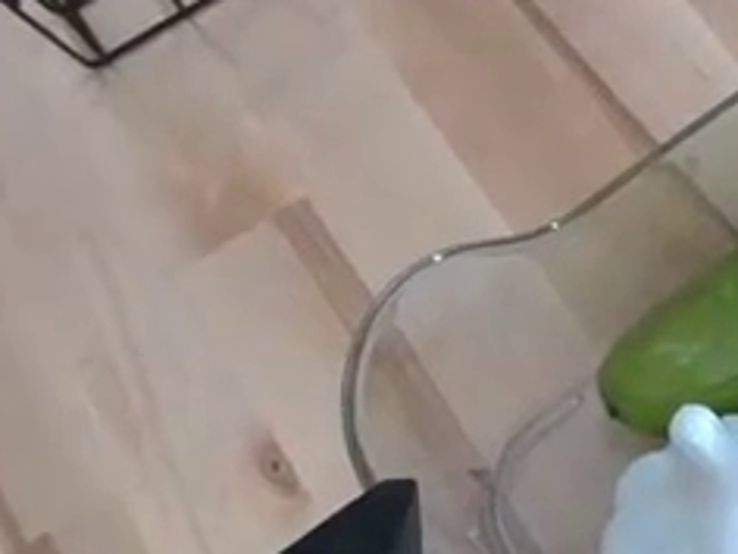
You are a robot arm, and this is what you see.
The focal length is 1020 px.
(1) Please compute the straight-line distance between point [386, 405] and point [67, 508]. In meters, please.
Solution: 0.091
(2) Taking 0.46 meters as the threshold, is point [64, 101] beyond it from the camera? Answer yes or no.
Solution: No
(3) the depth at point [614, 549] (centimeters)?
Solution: 22.8
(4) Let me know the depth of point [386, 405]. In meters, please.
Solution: 0.283
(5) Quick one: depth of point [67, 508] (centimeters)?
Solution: 29.1
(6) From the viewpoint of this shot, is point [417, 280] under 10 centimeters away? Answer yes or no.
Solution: No
